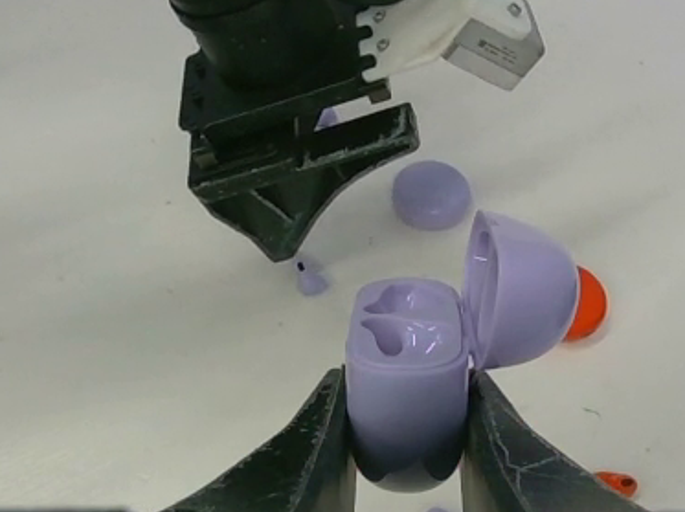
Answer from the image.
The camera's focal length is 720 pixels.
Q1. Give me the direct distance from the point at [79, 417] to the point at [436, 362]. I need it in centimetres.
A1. roughly 30.8 centimetres

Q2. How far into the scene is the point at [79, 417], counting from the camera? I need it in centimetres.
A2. roughly 37.3 centimetres

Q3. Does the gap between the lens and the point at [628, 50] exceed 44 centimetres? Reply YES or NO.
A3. YES

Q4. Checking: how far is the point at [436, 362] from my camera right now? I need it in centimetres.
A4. roughly 10.9 centimetres

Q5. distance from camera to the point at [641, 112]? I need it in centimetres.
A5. roughly 52.1 centimetres

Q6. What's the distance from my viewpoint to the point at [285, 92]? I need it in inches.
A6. roughly 11.6 inches

